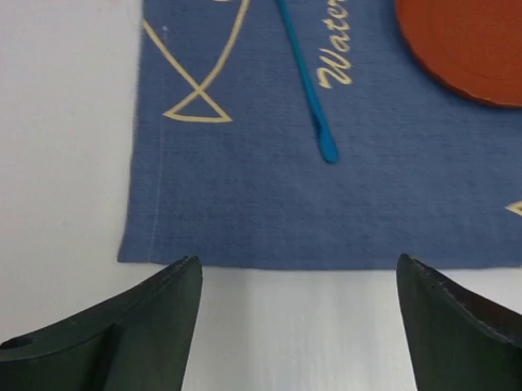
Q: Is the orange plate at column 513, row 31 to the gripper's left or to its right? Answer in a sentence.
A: In this image, the orange plate at column 513, row 31 sits on the gripper's right.
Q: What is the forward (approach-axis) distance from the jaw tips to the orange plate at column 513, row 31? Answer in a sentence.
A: Along the gripper's pointing direction, the orange plate at column 513, row 31 lies ahead of the fingertips by 25.5 cm.
